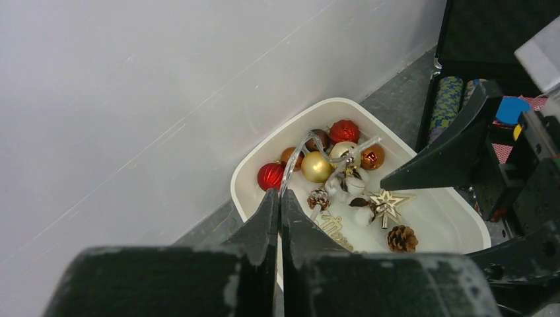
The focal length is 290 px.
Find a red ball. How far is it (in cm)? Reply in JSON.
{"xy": [345, 130], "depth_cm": 50.7}
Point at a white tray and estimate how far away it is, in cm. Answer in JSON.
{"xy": [446, 222], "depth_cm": 43.0}
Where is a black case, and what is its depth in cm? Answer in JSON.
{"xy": [489, 26], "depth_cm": 45.0}
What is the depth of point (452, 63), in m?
0.505
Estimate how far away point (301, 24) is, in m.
0.389
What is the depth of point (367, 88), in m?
0.579
